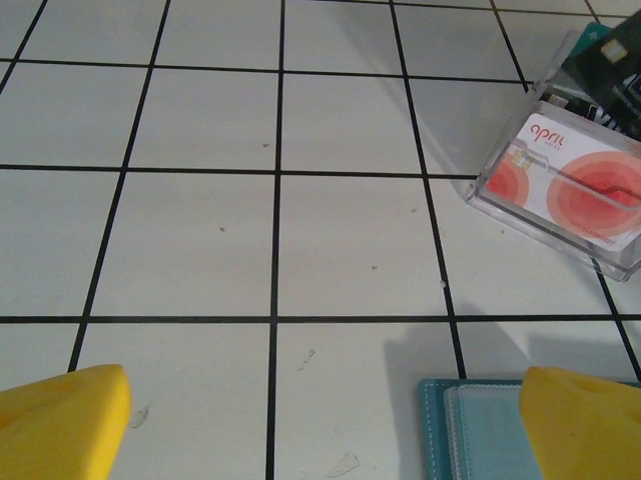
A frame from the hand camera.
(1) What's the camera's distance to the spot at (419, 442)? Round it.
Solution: ~19 centimetres
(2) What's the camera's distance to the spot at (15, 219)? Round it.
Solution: ~23 centimetres
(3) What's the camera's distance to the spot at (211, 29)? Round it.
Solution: ~33 centimetres
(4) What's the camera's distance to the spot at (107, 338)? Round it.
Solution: ~20 centimetres
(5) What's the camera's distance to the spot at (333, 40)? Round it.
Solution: ~33 centimetres
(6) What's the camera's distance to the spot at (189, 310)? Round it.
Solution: ~21 centimetres
